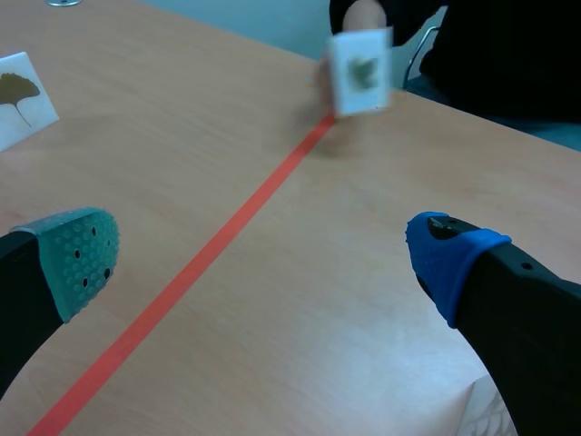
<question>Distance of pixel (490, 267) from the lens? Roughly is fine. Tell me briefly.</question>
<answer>About 83 millimeters from the camera.</answer>
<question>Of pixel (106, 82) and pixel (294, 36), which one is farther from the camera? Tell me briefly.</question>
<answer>pixel (294, 36)</answer>
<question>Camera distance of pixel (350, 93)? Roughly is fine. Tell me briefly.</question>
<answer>It's roughly 416 millimeters from the lens.</answer>
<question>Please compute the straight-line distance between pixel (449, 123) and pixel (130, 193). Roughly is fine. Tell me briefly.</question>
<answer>Close to 482 millimeters.</answer>
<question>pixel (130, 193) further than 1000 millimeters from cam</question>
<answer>No</answer>
